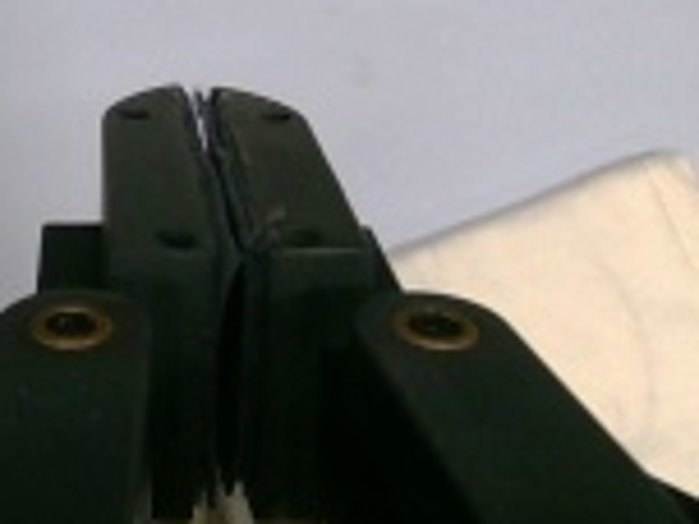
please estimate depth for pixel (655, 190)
Around 11.4 inches
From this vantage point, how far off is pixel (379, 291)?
Around 3.6 inches
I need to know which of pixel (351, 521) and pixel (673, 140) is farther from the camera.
Pixel (673, 140)
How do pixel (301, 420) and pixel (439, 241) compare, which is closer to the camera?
Pixel (301, 420)
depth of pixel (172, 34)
Around 10.2 inches
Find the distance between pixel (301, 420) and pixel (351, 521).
Around 0.4 inches
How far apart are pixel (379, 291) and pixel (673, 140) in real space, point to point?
Around 8.8 inches
